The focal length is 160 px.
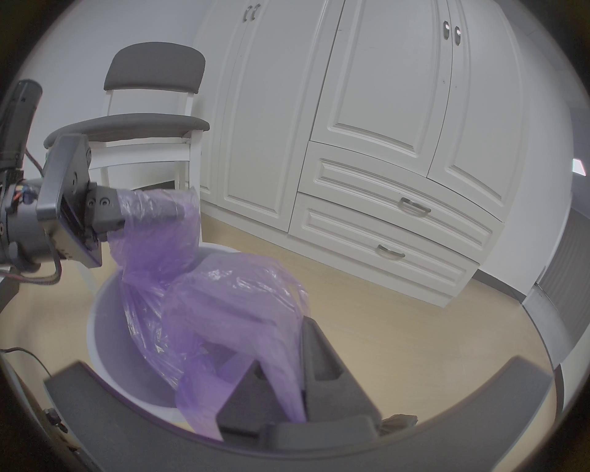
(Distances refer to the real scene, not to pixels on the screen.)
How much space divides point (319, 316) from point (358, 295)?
194 millimetres

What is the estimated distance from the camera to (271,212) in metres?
0.647

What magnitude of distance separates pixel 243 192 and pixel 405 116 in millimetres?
659

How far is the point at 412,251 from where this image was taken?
497 mm

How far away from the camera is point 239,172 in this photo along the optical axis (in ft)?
2.050

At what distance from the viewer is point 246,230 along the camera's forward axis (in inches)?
29.41

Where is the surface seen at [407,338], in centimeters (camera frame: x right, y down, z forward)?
(36.1, 32.5, 39.2)

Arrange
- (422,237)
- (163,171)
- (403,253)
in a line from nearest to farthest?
(422,237) → (403,253) → (163,171)

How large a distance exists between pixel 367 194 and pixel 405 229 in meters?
0.177

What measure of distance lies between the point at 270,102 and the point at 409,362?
950 mm

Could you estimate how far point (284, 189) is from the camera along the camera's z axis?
58.7 centimetres

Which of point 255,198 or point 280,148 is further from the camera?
point 255,198

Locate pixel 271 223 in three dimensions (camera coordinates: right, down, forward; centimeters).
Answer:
(-10.0, -5.7, 66.9)

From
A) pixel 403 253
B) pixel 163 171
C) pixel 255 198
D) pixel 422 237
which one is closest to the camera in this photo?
pixel 422 237

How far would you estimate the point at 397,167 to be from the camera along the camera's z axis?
0.414 m

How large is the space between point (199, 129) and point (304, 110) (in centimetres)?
35.2

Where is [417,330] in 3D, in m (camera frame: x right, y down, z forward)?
(0.426, 0.325, 0.421)

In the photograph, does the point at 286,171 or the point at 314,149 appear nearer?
the point at 314,149

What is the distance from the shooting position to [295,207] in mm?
600

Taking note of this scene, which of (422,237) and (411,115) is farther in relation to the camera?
(422,237)

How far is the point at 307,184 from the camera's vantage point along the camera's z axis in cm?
54.4

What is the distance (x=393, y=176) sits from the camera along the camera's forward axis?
0.430 metres

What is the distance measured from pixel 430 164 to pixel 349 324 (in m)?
0.550
